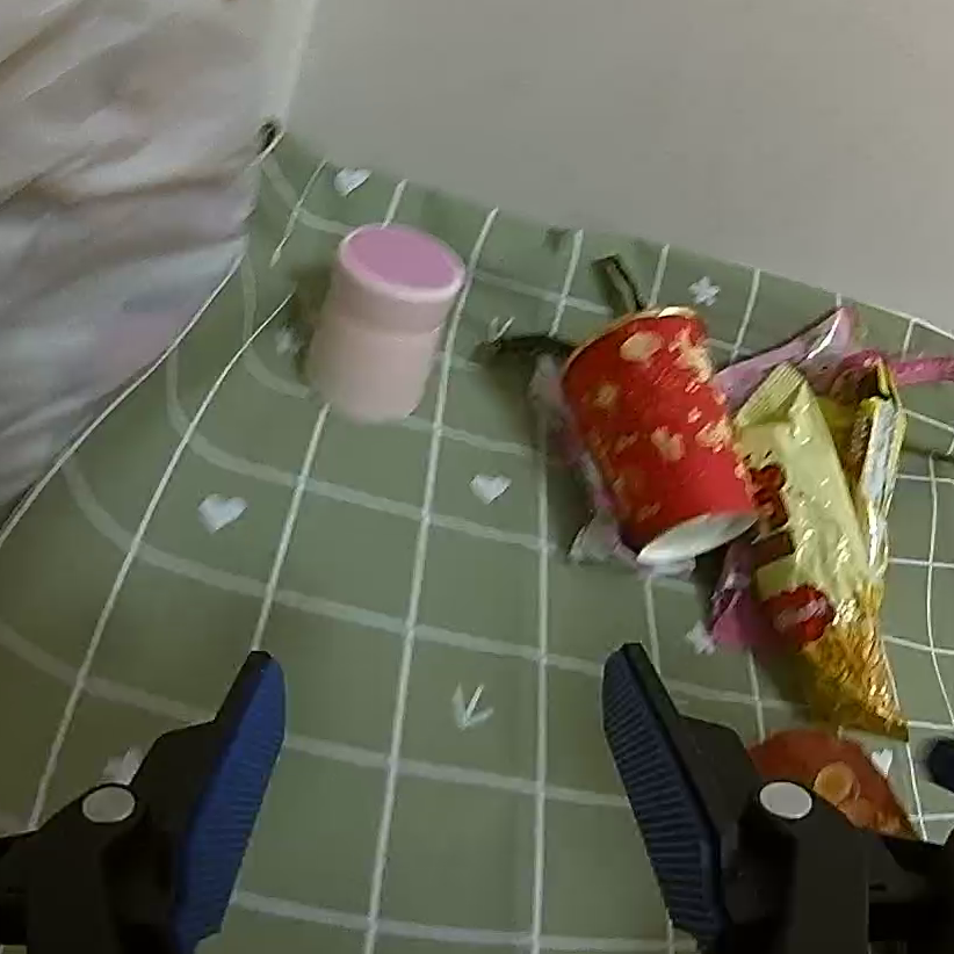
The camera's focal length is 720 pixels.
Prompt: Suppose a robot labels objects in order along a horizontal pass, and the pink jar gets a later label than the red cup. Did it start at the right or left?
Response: Right.

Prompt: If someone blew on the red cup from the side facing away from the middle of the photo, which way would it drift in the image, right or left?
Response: Left.

